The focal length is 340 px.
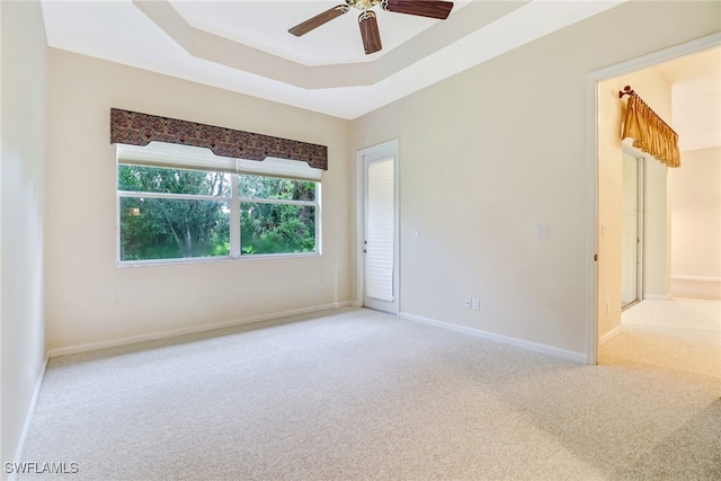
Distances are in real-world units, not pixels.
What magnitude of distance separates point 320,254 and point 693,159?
8.45 metres

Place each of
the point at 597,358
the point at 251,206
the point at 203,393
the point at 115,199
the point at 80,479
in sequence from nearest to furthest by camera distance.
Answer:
the point at 80,479 < the point at 203,393 < the point at 597,358 < the point at 115,199 < the point at 251,206

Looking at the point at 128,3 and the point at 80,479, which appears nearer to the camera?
the point at 80,479

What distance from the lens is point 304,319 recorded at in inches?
181

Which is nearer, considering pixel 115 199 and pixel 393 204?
pixel 115 199

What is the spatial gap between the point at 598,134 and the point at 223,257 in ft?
13.6

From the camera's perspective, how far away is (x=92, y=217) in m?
3.41

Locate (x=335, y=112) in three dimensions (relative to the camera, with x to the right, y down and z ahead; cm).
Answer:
(-38, -191, 511)

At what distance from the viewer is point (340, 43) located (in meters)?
3.68

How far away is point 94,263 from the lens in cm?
342

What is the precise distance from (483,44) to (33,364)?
445 cm

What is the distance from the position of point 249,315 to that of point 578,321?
3.67 m

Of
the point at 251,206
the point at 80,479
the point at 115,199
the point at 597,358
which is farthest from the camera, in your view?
the point at 251,206

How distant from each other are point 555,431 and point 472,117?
10.1 feet

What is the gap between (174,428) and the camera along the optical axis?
6.63 ft

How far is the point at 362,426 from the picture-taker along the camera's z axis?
203 centimetres

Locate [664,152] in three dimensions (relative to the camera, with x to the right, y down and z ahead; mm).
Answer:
(3924, -1136, 4445)

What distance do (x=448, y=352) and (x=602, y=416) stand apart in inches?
53.3

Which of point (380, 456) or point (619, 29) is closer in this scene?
point (380, 456)

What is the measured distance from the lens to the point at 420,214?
173 inches

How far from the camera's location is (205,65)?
361 centimetres

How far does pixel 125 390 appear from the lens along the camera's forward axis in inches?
100.0

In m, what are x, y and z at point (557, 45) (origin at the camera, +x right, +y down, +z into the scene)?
(1.79, -1.77, 3.13)
